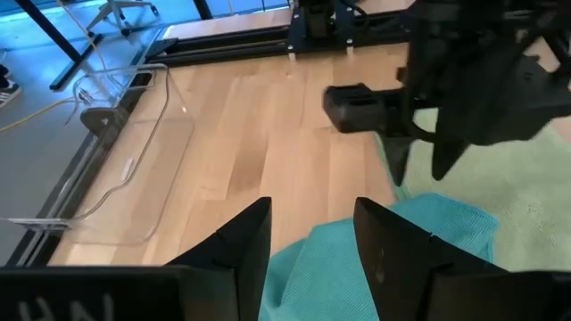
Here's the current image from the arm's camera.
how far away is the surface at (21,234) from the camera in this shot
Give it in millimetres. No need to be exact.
Approx. 414 millimeters

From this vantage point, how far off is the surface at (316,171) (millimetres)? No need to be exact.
Approx. 394 millimeters

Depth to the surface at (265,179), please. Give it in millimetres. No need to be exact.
Approx. 405 millimeters

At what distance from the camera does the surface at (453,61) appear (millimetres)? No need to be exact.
Approx. 198 millimeters

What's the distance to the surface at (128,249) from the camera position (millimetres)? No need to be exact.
Approx. 384 millimeters

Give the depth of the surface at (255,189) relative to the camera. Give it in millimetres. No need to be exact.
Approx. 398 millimeters

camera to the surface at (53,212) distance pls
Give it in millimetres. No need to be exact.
Approx. 421 millimeters

